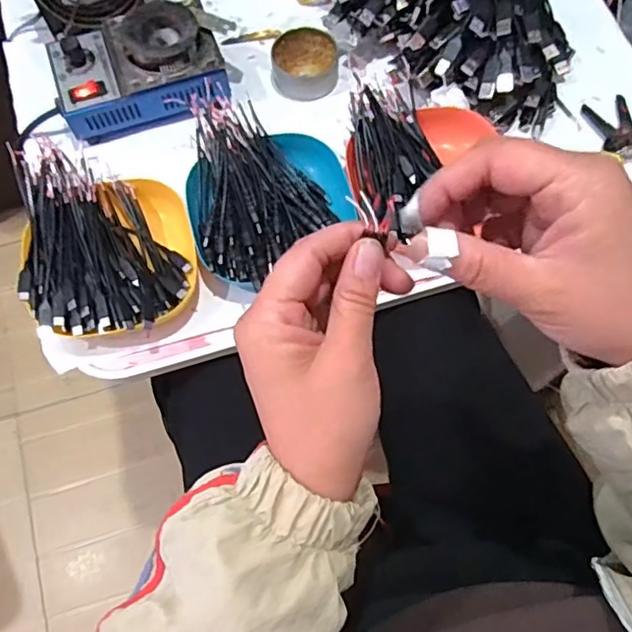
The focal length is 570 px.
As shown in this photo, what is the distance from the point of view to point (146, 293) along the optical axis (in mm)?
461

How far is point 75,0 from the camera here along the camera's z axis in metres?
0.59

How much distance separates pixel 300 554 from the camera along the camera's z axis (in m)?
0.24

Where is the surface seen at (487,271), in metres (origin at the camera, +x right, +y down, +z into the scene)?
(0.072, -0.017, 0.237)

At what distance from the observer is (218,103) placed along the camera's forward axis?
1.704 feet

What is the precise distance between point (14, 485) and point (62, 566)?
0.16 meters

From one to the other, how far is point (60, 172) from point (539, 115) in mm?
428

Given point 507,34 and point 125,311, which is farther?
point 507,34

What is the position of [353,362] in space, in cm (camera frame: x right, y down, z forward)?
(1.7, 2.2, 25.0)

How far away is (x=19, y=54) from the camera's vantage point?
0.61 m

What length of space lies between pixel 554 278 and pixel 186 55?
0.45 meters

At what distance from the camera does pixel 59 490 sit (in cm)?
93.9

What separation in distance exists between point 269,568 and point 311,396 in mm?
77

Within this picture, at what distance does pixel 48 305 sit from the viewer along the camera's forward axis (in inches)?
17.80

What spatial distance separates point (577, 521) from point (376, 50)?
47.9 centimetres

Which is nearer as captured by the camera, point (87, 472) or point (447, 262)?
point (447, 262)

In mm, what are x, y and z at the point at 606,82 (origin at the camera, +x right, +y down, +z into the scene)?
(283, -223, 568)

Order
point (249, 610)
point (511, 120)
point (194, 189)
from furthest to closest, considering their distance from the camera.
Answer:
point (511, 120)
point (194, 189)
point (249, 610)

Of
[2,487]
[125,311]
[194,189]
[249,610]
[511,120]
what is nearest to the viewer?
[249,610]

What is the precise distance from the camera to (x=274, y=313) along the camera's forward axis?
0.25 meters

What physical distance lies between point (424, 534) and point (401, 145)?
33.9 cm

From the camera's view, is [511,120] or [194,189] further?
[511,120]

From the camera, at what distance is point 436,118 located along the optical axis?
536 millimetres
